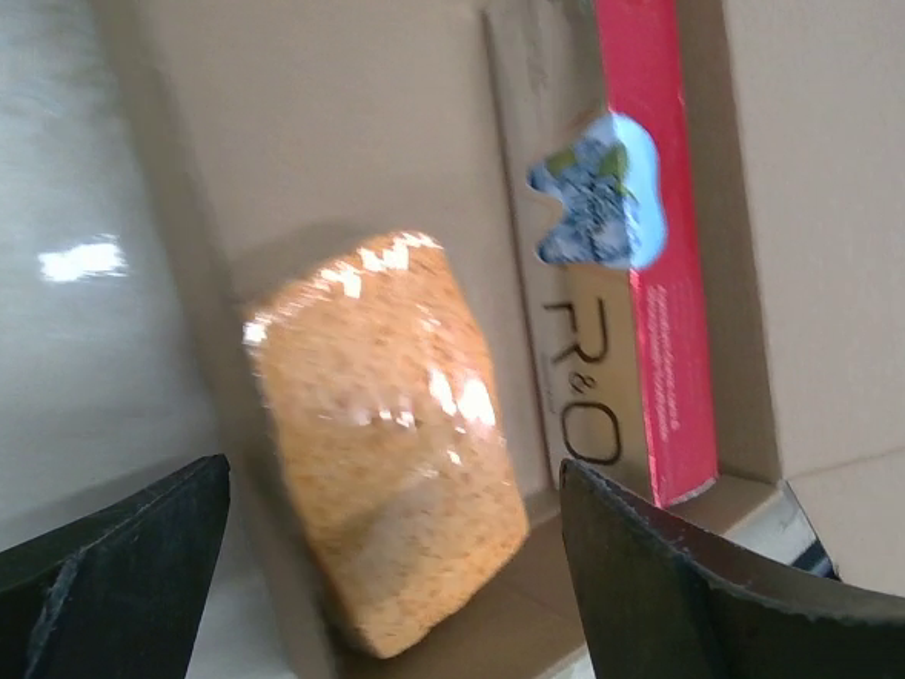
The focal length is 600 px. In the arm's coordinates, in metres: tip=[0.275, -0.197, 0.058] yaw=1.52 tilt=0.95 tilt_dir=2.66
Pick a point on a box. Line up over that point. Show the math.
Box: at (587, 72)
Spot straight below the gripper: (368, 465)
Gap right in the image ≈ 0.073 m
Gap up in the image ≈ 0.121 m
Image right, in the arm's axes = (cos(yaw), sin(yaw)) = (cos(1.52), sin(1.52)) = (0.051, 0.999)
Image up, in the arm's axes = (-sin(yaw), cos(yaw)) = (-0.999, 0.051)
Move = gap right × image right + gap up × image up = 0.073 × (0.051, 0.999) + 0.121 × (-0.999, 0.051) = (-0.117, 0.079) m
New position = tip + move = (0.275, -0.197) + (-0.117, 0.079) = (0.158, -0.118) m
Length of the move = √((-0.117)² + 0.079²) = 0.141 m
Lined up before moving (within 0.02 m)? 0.141 ≥ 0.02, so no
